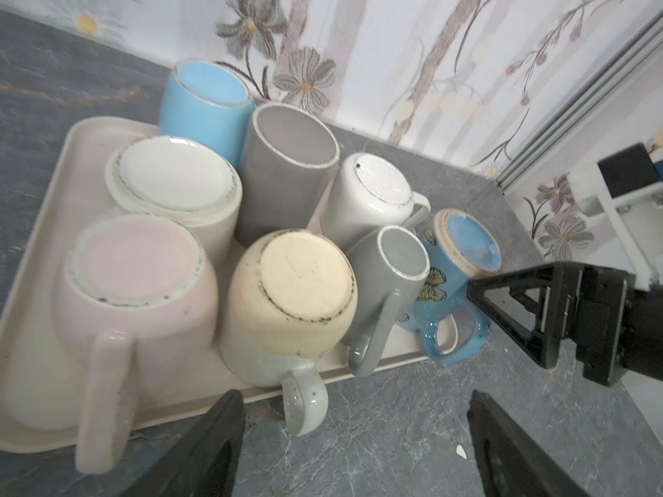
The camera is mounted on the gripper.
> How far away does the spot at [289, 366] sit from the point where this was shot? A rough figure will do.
The camera is 19 centimeters from the spot at [289, 366].
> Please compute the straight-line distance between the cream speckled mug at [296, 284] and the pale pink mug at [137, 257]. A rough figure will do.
8 centimeters or so.
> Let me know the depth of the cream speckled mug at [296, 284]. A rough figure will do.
Around 18 centimeters.
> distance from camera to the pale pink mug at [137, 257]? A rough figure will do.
Its depth is about 14 centimeters.
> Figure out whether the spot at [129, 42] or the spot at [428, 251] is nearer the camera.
The spot at [428, 251] is closer to the camera.
